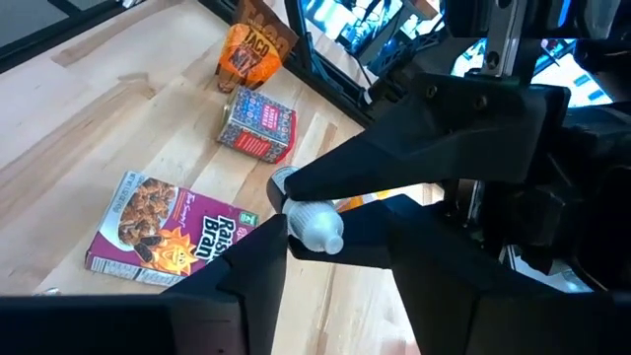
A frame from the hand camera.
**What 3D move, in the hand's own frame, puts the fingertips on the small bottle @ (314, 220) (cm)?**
left by 1.1 centimetres, up by 0.7 centimetres and back by 0.6 centimetres

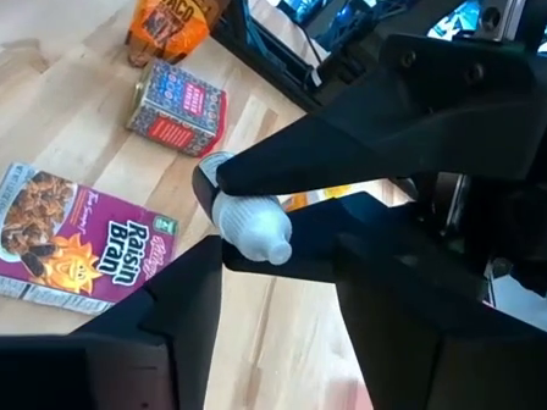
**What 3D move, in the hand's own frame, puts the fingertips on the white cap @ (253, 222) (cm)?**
left by 0.9 centimetres, up by 1.4 centimetres and back by 0.8 centimetres

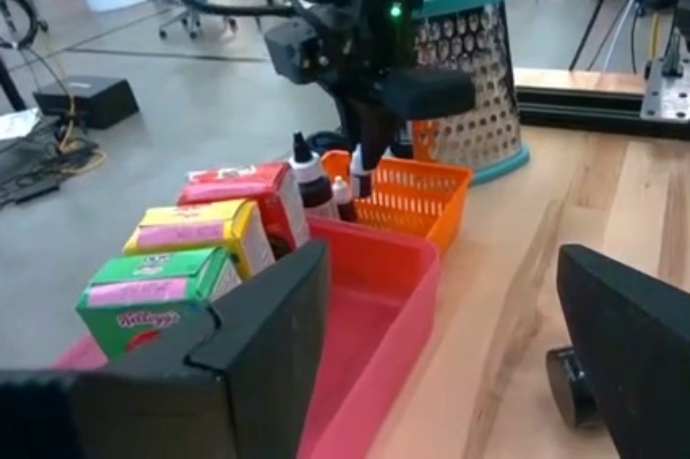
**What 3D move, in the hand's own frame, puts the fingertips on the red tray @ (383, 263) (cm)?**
left by 2.1 centimetres, down by 14.7 centimetres and forward by 25.6 centimetres

